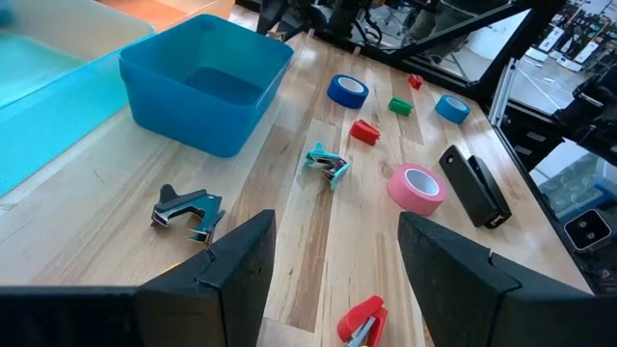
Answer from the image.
State the distance between the gripper fingertips and the small metal-jawed staple remover at (198, 202).
Answer:
roughly 16.6 centimeters
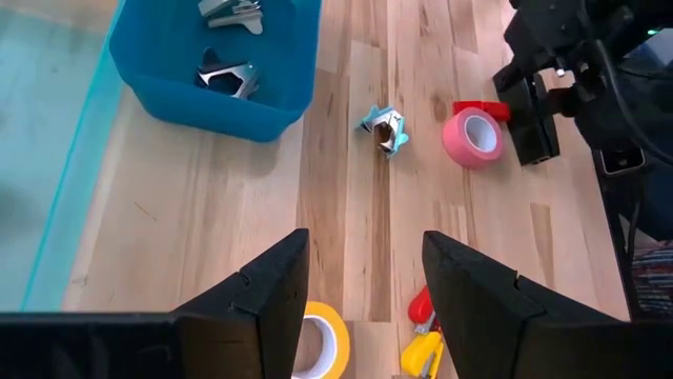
State the distance between the gripper fingertips and the yellow tape at (338, 361).
Answer:
roughly 16.1 centimeters
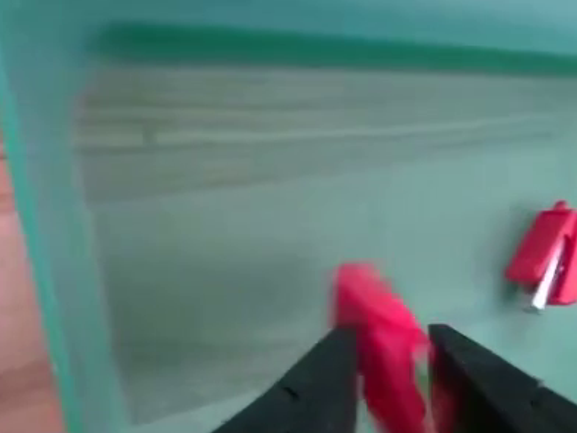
State the distance between the gripper fingertips and the small red stapler.
Answer:
roughly 9.5 centimeters
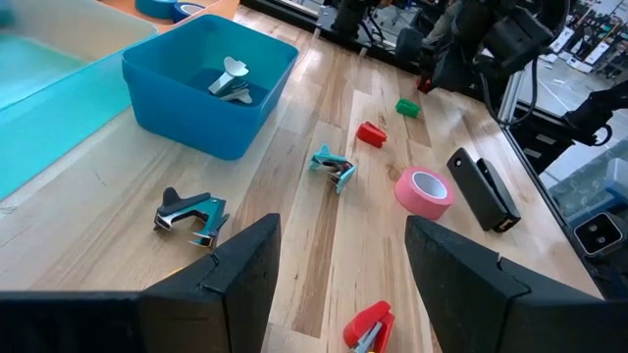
State the distance between the gripper fingertips and the pink tape.
Answer:
roughly 25.6 centimeters
